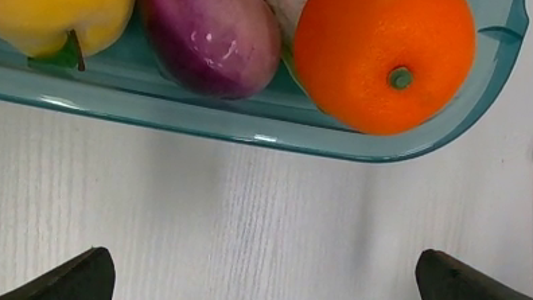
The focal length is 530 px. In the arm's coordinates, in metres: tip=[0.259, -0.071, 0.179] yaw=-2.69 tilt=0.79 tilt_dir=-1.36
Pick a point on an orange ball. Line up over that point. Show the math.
Orange ball: at (385, 38)
Spot straight below the gripper: (205, 198)
Offset right in the image ≈ 0.056 m
Offset up in the image ≈ 0.074 m
Image right, in the arm's axes = (cos(yaw), sin(yaw)) = (cos(-2.69), sin(-2.69)) = (-0.900, -0.436)
Image up, in the arm's axes = (-sin(yaw), cos(yaw)) = (0.436, -0.900)
Move = offset right × image right + offset up × image up = 0.056 × (-0.900, -0.436) + 0.074 × (0.436, -0.900) = (-0.018, -0.091) m
New position = tip + move = (0.259, -0.071) + (-0.018, -0.091) = (0.241, -0.162) m
Distance to move = √((-0.018)² + (-0.091)²) = 0.093 m
Lined up already (within 0.02 m)? 0.093 ≥ 0.02, so no
